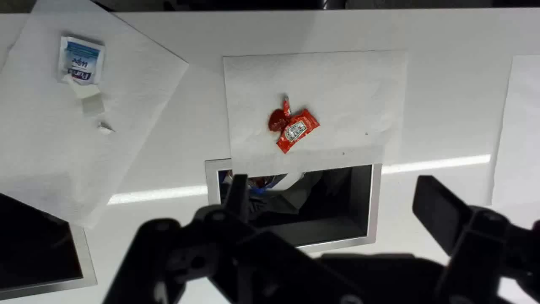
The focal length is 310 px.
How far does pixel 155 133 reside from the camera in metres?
0.436

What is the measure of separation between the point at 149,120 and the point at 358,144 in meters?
0.321

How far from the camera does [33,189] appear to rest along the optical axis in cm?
42.4

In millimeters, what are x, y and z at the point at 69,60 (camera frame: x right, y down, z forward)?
(-251, -116, 384)

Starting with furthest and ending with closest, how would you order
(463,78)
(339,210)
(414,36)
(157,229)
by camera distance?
(339,210) → (463,78) → (414,36) → (157,229)

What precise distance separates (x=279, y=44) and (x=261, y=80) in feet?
0.178

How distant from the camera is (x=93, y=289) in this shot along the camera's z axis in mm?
492

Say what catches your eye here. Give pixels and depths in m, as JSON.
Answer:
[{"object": "small white scrap", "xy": [106, 128], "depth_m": 0.420}, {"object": "large white sheet", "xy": [42, 135], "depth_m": 0.407}, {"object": "ketchup blob", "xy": [278, 120], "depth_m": 0.463}, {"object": "opened Purell wipe packet", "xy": [81, 59], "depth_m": 0.385}, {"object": "torn ketchup packet", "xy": [297, 130], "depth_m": 0.469}]

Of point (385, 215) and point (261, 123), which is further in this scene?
point (385, 215)

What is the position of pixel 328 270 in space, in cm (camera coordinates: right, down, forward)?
(1.4, 3.0, 7.8)

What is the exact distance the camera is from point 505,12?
485mm

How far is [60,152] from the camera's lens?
418 mm

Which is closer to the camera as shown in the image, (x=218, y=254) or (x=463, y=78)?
(x=218, y=254)

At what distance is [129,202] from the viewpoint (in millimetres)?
458

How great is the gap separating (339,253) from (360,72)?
0.322 metres

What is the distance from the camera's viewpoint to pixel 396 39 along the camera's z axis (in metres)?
0.464

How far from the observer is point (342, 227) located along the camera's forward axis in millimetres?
590

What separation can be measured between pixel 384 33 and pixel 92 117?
42.8cm
